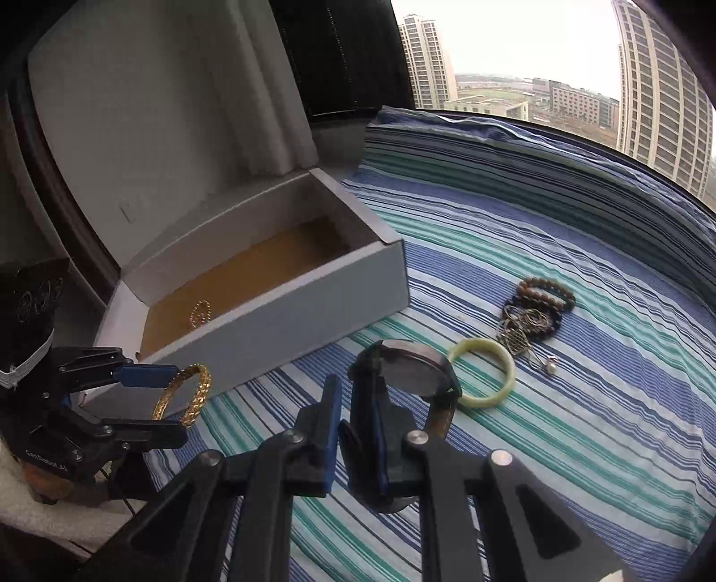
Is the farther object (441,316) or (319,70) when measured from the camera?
(319,70)

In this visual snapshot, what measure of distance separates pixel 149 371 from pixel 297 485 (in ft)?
0.72

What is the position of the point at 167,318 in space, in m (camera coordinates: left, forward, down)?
(0.344, 0.421, 0.021)

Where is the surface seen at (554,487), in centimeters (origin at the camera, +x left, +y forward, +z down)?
(-18.7, 16.7, 17.0)

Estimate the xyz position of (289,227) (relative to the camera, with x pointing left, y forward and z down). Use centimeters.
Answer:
(13.2, 52.4, -15.8)

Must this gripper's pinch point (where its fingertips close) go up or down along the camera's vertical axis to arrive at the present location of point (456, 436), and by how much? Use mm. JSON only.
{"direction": "down", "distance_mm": 88}

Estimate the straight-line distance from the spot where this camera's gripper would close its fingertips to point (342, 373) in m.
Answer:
0.17

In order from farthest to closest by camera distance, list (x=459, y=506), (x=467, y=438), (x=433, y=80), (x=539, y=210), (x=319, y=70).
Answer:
(x=319, y=70)
(x=433, y=80)
(x=539, y=210)
(x=467, y=438)
(x=459, y=506)

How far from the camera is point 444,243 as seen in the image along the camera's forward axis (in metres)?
0.42

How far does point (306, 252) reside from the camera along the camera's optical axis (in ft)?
1.51

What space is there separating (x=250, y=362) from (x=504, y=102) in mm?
762

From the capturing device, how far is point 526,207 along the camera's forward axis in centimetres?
44.2

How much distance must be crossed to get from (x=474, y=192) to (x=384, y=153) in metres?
0.24

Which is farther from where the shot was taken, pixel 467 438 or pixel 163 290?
pixel 163 290

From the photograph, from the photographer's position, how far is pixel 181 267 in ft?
1.54

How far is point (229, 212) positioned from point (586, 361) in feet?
1.97

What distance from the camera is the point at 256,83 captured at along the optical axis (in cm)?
56.8

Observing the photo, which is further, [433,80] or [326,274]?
[433,80]

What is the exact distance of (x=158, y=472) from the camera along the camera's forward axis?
228 millimetres

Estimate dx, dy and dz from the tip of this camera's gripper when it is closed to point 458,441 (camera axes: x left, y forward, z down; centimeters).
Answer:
(-9.7, 10.1, 9.2)

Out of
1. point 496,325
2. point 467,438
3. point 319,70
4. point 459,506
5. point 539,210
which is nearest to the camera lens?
point 459,506

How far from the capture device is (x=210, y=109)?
73.1 centimetres

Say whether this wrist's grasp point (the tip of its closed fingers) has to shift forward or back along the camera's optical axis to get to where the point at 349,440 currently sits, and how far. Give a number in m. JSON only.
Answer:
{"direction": "back", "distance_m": 0.033}

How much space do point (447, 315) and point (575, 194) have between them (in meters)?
0.38

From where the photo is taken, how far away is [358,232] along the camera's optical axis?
354mm

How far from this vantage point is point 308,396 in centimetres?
28.4

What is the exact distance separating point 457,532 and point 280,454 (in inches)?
1.99
